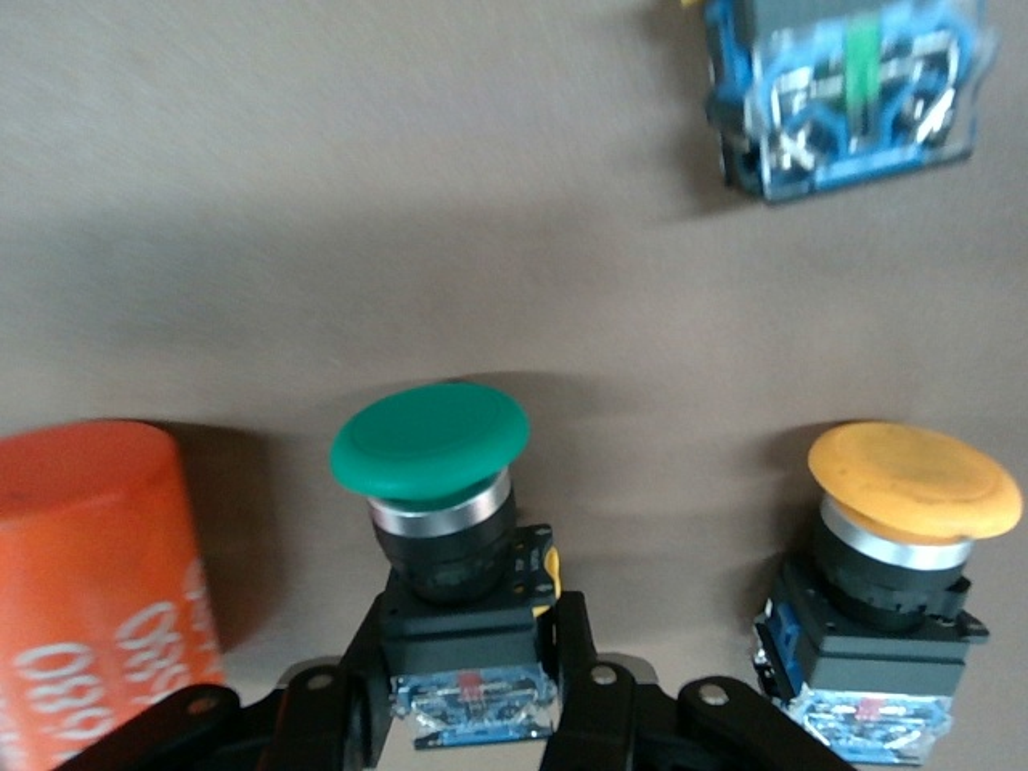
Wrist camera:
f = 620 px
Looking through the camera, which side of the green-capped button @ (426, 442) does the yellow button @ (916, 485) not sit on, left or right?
Left.
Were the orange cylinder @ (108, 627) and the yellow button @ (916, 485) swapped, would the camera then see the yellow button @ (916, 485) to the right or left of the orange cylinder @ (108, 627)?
Left.
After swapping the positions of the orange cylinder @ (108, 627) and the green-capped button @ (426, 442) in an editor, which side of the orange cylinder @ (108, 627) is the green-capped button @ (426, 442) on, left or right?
Left.
